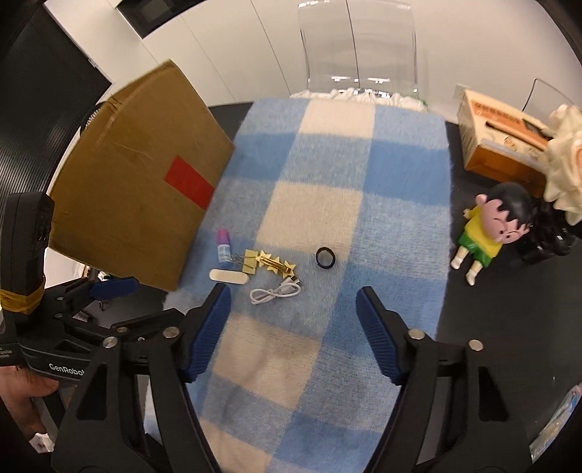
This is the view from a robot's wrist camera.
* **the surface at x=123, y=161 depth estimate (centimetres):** 19.9
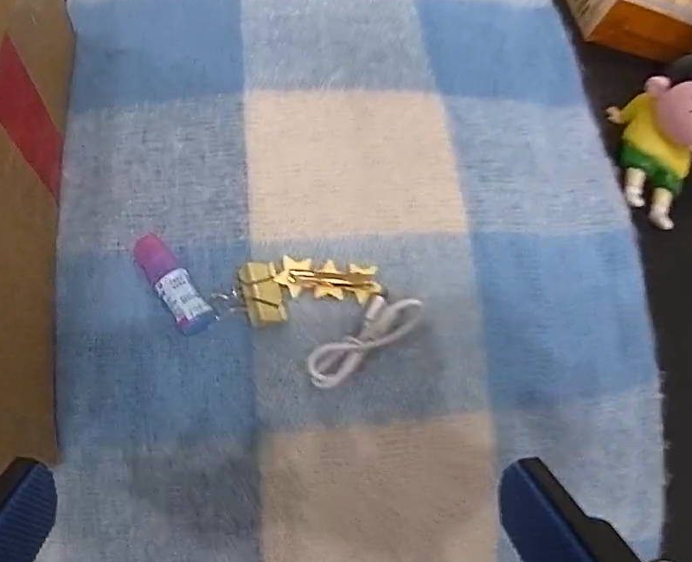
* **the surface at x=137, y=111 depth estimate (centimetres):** 29.7
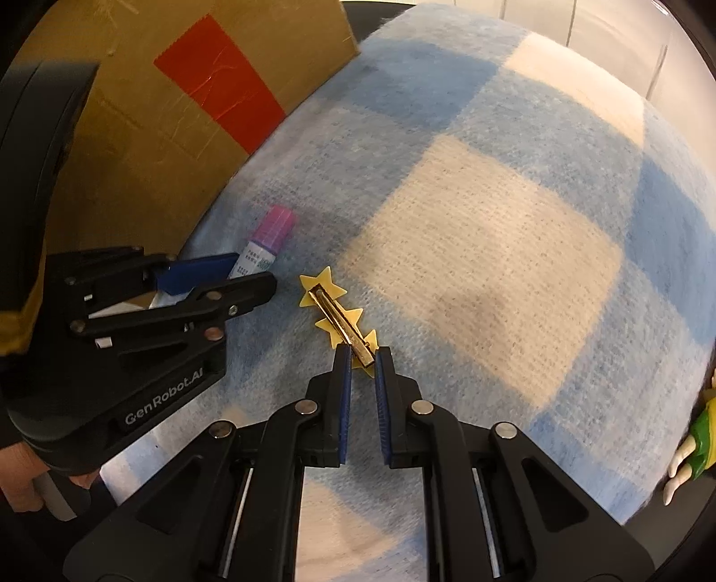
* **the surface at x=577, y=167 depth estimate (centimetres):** 11.6
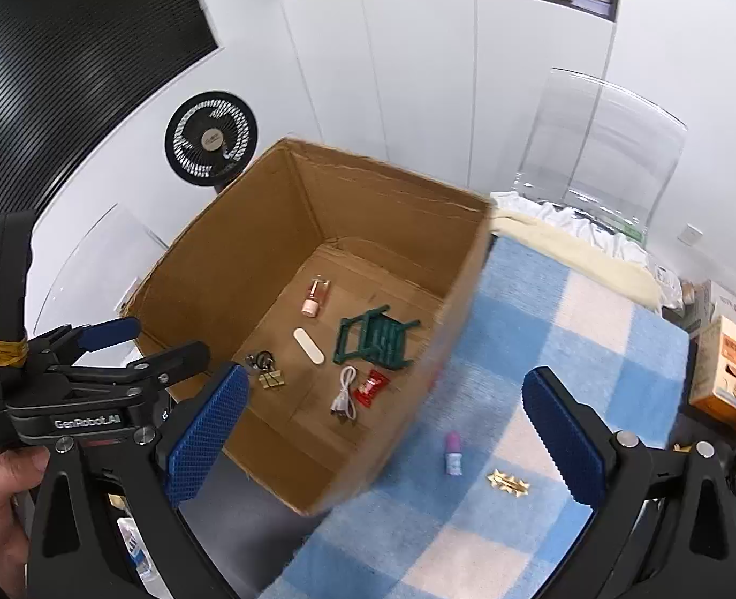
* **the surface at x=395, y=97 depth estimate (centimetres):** 117.5
